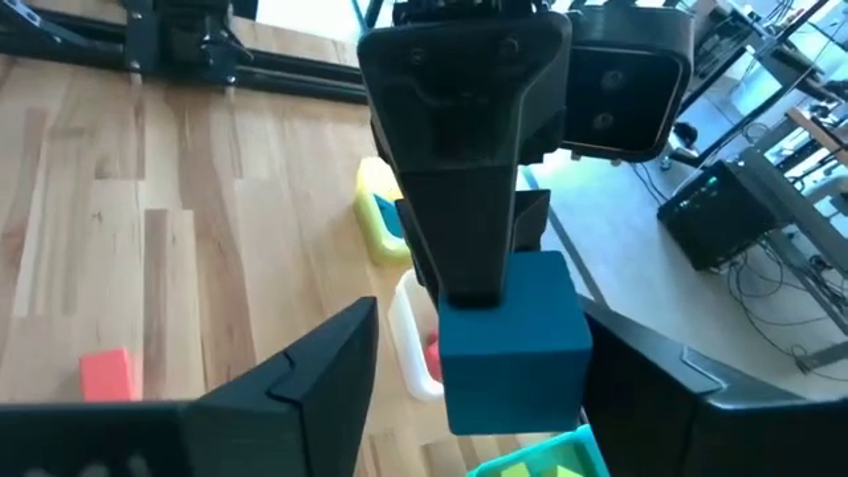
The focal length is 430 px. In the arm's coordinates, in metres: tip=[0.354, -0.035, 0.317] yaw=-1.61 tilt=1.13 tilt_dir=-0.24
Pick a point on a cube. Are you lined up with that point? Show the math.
Cube: at (510, 346)
Spot straight below the gripper: (473, 311)
Gap right in the image ≈ 0.001 m
Gap up in the image ≈ -0.016 m
Image right, in the arm's axes = (cos(yaw), sin(yaw)) = (cos(-1.61), sin(-1.61)) = (-0.039, -0.999)
Image up, in the arm's axes = (-sin(yaw), cos(yaw)) = (0.999, -0.039)
Move = gap right × image right + gap up × image up = 0.001 × (-0.039, -0.999) + (-0.016) × (0.999, -0.039) = (-0.016, 0.000) m
Target = tip + move = (0.354, -0.035) + (-0.016, 0.000) = (0.338, -0.035) m
Length of the move = √((-0.016)² + 0.000²) = 0.016 m
Lined up (within 0.02 m)? 0.016 < 0.02, so yes
